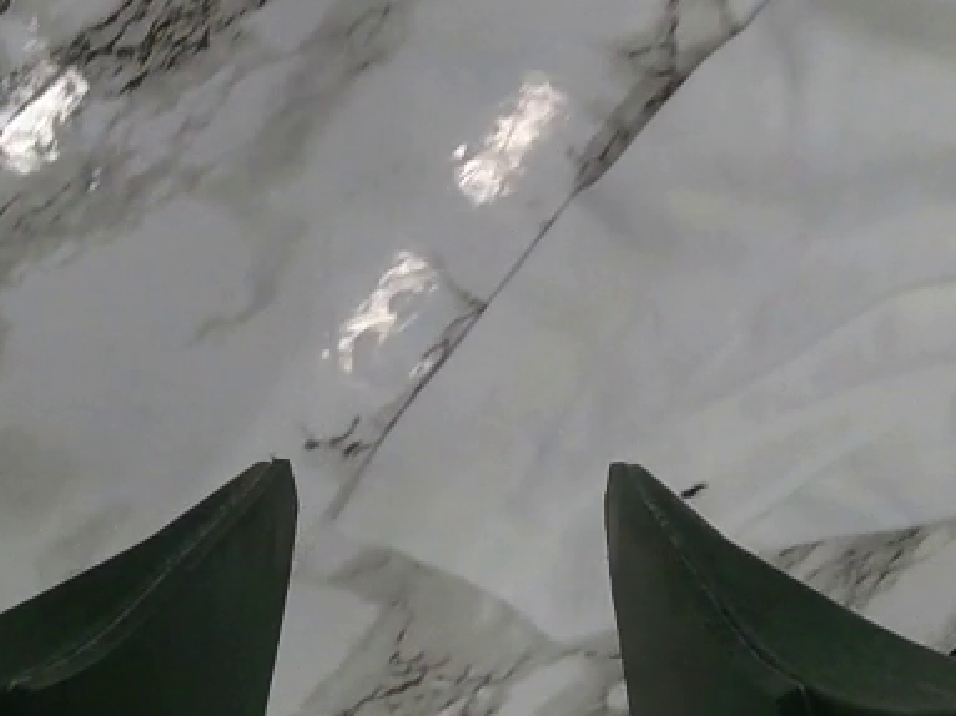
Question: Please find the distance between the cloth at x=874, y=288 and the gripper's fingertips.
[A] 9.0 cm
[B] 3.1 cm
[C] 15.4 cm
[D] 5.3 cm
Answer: C

